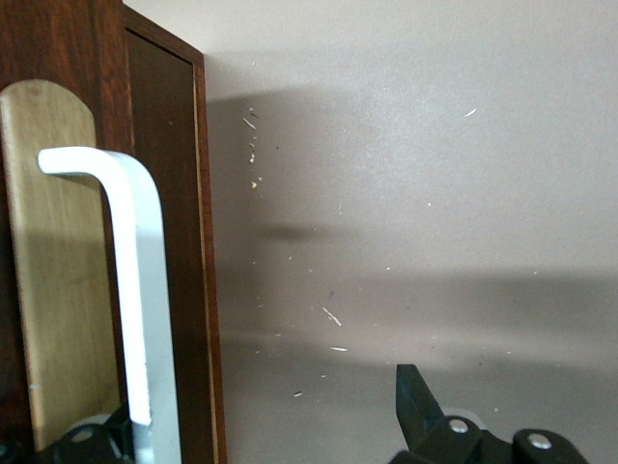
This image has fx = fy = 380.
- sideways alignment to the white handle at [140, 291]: left: 1.4 in
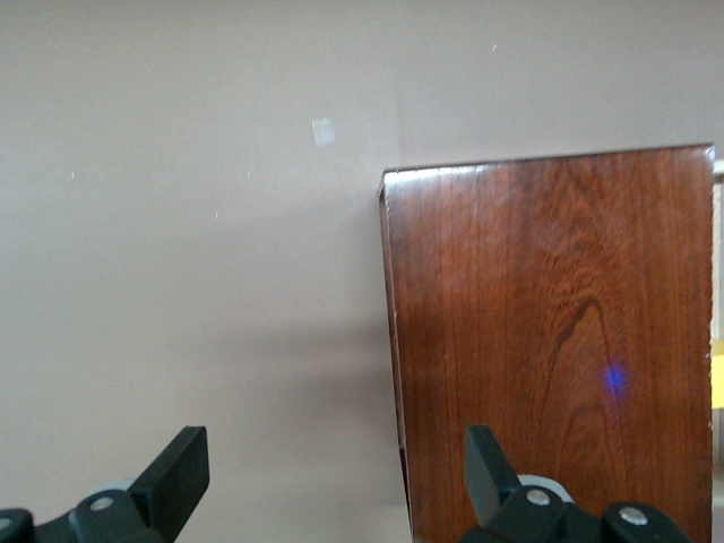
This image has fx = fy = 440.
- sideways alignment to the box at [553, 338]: right: 6.4 in
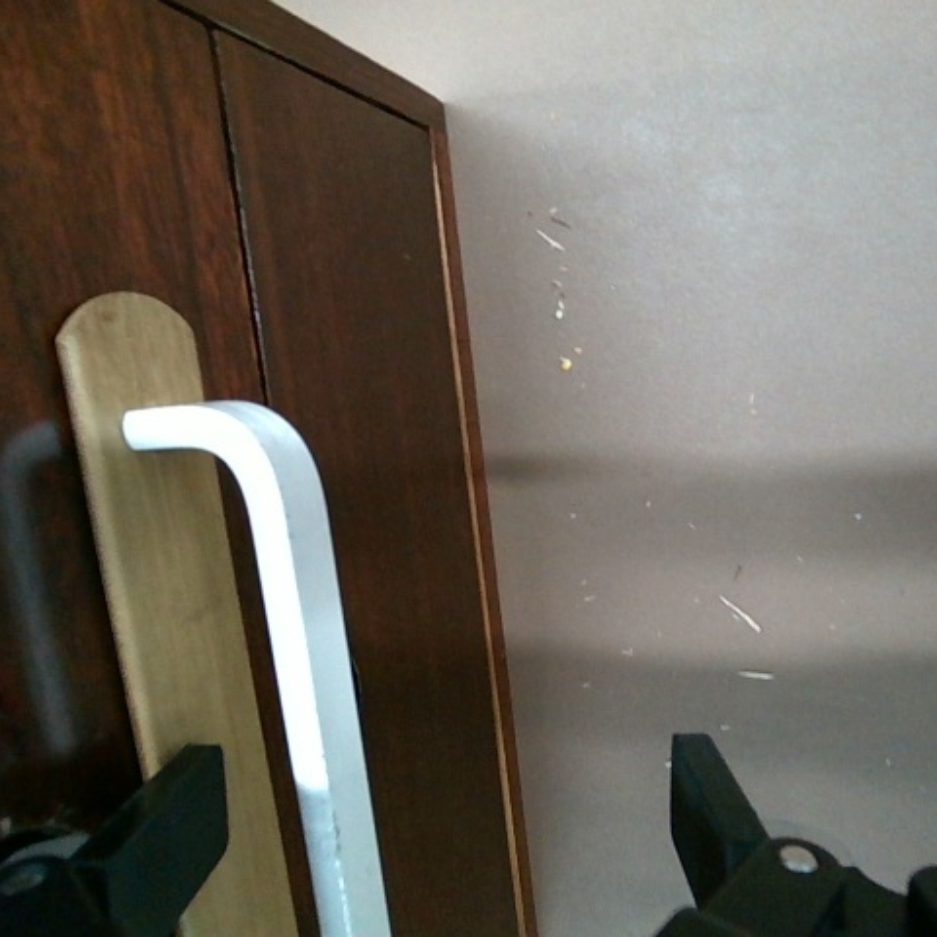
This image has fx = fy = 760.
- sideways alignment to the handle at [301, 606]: left: 0.9 in
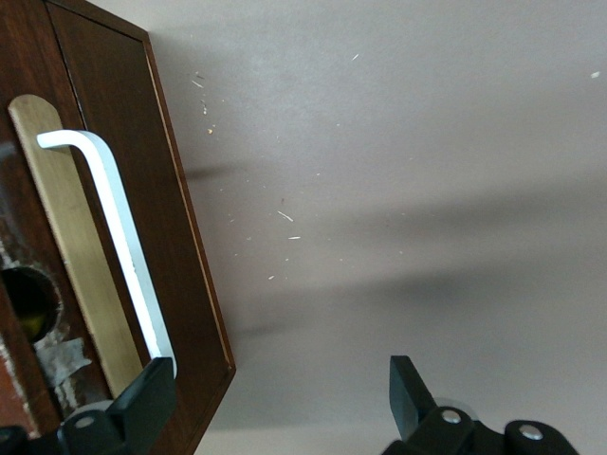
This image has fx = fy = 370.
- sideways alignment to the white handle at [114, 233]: left: 3.8 in
